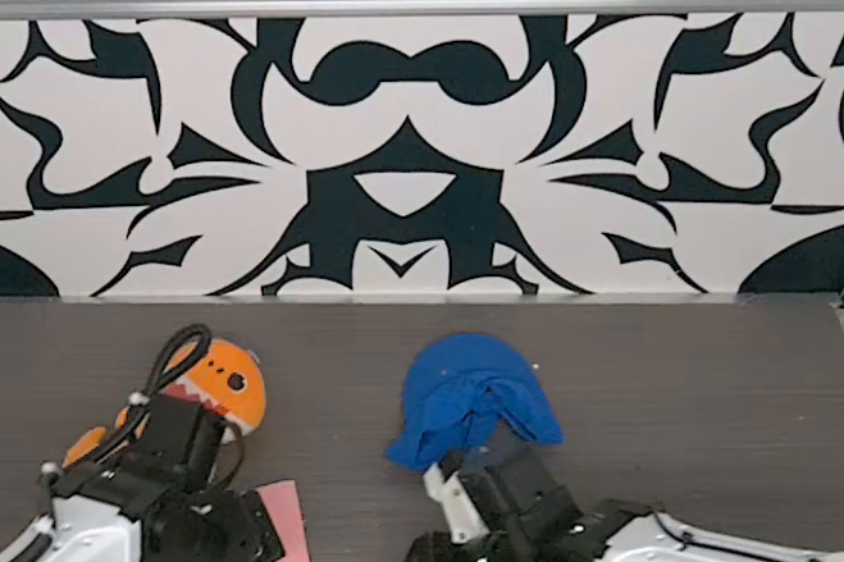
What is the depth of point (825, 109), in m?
1.085
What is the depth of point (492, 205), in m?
1.183
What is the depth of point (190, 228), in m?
1.203
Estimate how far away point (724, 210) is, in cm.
119.3
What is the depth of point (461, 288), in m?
1.285
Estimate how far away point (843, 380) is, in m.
1.214
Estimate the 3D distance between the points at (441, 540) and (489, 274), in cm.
52.4
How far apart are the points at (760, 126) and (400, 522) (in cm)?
60.9
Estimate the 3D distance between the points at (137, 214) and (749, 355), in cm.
79.0
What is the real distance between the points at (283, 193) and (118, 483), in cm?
60.1
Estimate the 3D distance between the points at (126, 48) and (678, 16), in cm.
57.4
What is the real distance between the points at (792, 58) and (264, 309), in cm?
67.9
